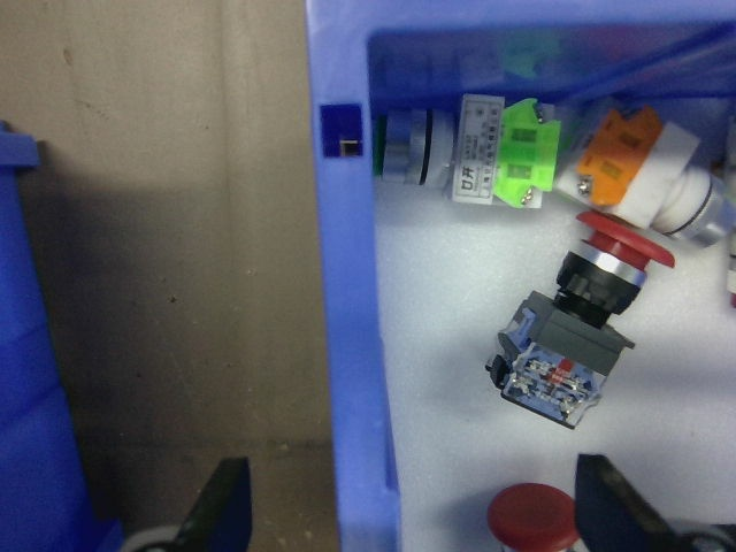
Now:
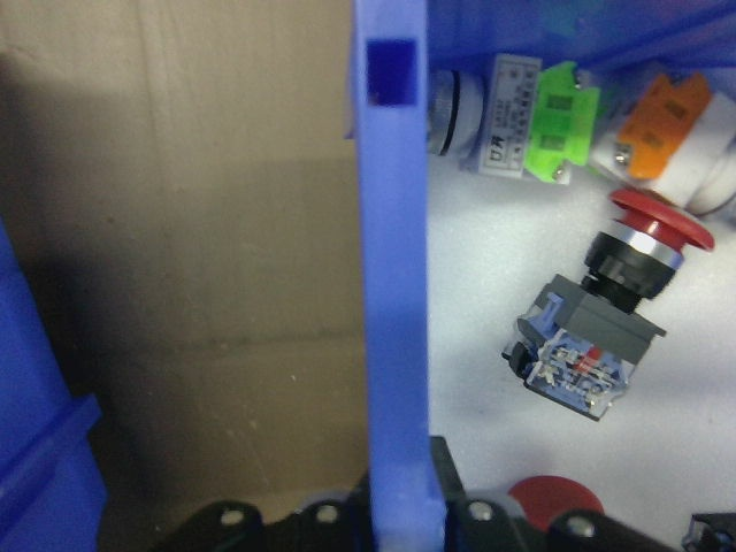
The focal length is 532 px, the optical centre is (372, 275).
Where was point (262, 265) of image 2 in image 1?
hidden
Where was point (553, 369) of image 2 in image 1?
moved
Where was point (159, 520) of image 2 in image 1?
out of view
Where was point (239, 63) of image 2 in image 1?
hidden
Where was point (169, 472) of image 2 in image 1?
out of view
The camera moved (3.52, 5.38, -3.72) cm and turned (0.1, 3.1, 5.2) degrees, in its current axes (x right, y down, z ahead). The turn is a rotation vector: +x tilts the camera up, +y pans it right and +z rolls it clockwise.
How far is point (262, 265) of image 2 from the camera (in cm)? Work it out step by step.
Same point in image 1: hidden, so can't triangulate
Depth by eye ≈ 29.1 cm
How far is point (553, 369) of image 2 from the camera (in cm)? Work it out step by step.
Same point in image 1: it moved, so can't triangulate
Depth by eye ≈ 26.6 cm
